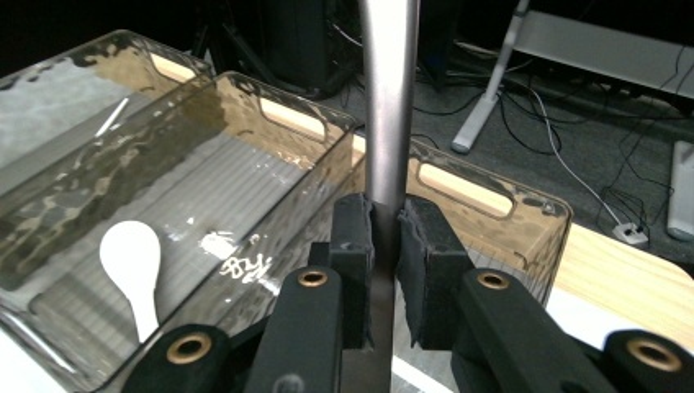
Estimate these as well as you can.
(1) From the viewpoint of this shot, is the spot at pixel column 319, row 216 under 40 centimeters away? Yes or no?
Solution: Yes
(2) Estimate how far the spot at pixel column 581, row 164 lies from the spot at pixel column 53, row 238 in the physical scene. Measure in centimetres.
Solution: 150.6 centimeters
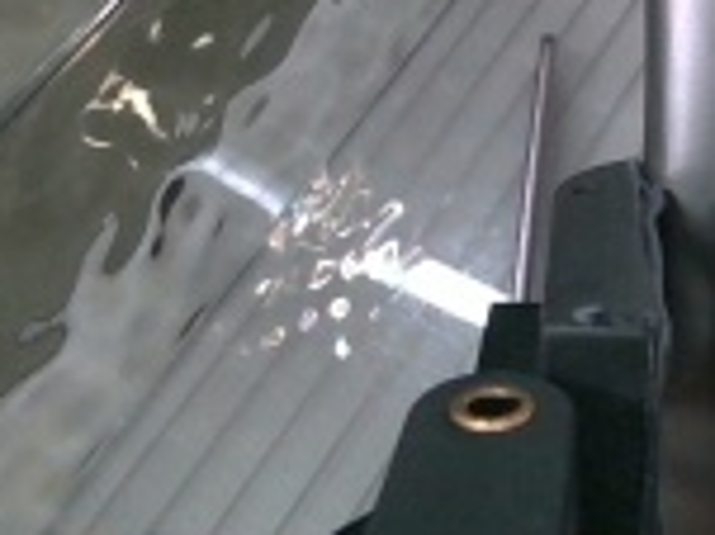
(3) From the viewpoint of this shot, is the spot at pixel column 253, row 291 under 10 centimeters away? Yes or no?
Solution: No
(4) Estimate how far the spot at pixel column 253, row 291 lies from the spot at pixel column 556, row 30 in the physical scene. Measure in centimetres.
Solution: 8.7 centimeters
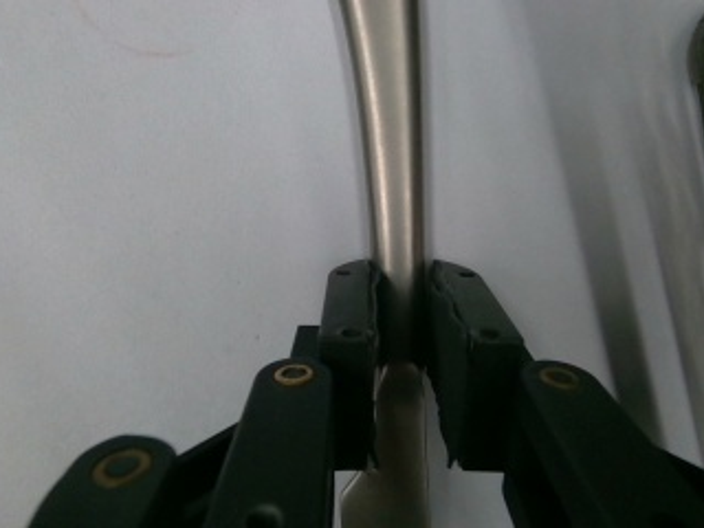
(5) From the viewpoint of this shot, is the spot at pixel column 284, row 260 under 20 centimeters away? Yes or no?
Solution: Yes
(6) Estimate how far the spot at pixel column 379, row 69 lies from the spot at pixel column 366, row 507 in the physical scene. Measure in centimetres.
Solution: 8.2 centimeters
